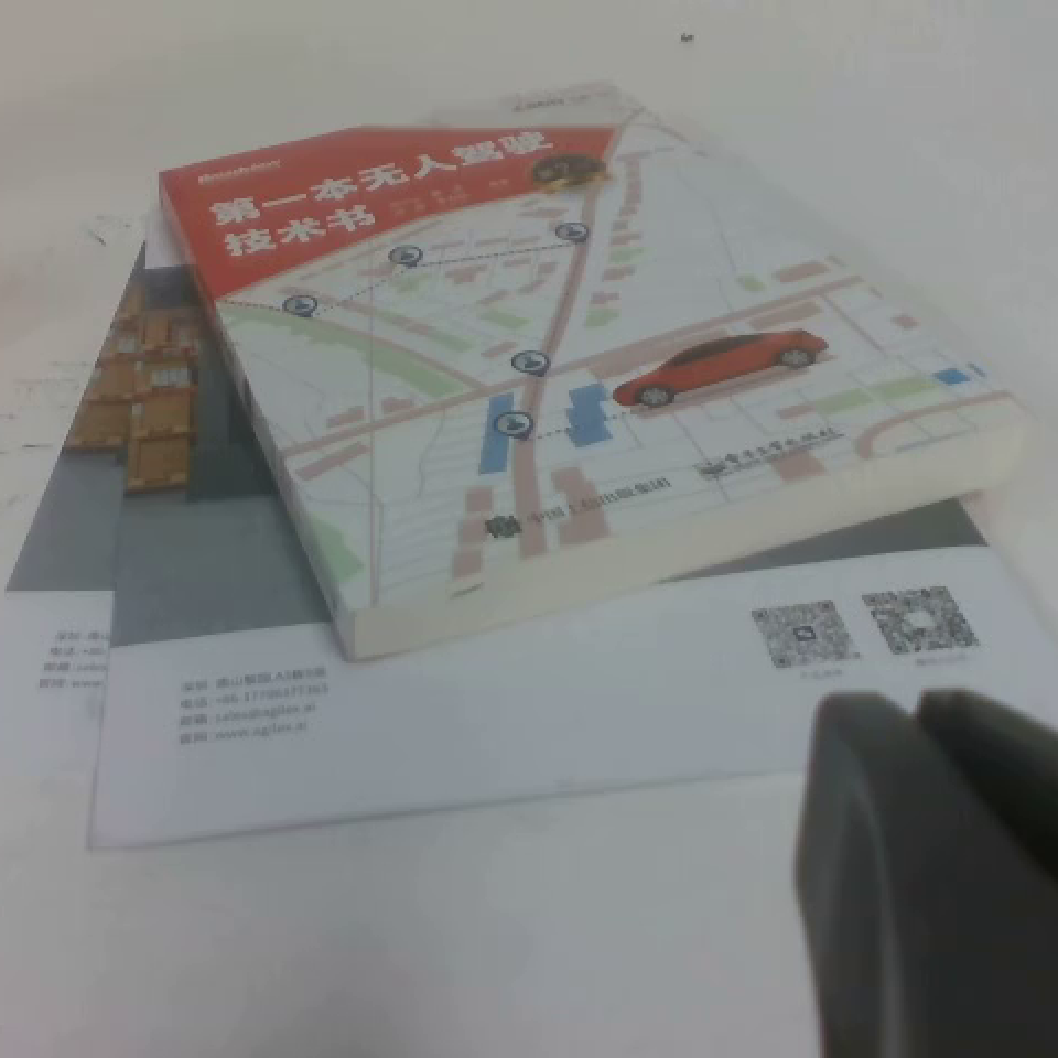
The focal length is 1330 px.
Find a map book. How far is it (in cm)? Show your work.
Position in the image: (552, 364)
Edge pixels: (251, 420), (855, 256)
Size in the image = √((855 - 251)² + (420 - 256)²) = 626 px
Physical size ≈ 18.3 cm
Distance = focal length × physical size / size in the image = 1330 × 18.3 / 626 = 38.9 cm
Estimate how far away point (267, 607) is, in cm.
32.4
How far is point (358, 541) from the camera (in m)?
0.31
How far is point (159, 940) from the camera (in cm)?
25.5
